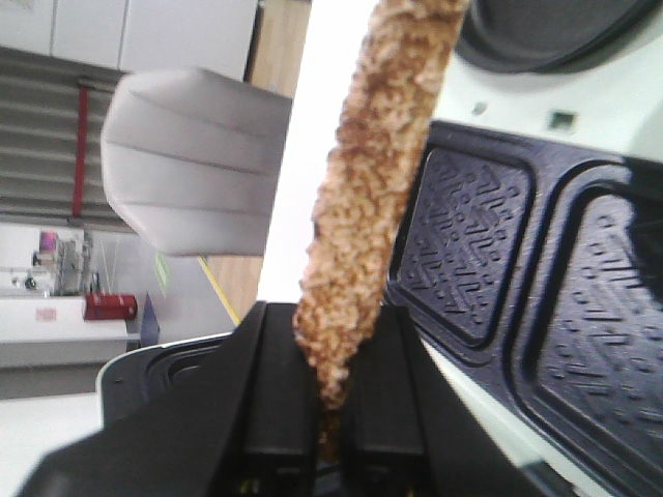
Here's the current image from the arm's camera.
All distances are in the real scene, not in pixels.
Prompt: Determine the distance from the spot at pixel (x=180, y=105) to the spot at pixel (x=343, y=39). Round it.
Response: That's roughly 79 centimeters.

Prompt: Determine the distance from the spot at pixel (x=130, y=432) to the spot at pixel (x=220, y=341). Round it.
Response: That's roughly 25 centimeters.

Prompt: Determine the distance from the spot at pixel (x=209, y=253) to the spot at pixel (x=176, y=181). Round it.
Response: That's roughly 21 centimeters.

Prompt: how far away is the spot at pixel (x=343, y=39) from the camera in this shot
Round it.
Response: Somewhere near 58 centimeters.

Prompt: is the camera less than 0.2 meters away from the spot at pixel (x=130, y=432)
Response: Yes

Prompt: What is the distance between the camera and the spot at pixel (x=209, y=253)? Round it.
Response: Somewhere near 134 centimeters.

